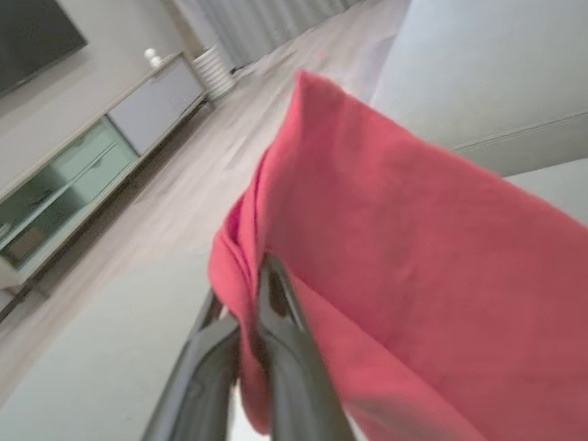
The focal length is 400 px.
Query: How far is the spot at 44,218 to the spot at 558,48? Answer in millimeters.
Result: 2154 mm
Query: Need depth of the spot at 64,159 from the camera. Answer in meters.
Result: 1.957 m
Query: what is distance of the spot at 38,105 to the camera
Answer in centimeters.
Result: 223.1 cm
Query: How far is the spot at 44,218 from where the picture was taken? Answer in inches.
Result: 75.8 in
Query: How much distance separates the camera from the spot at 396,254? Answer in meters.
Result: 0.146 m
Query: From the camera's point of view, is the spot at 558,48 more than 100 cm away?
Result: no
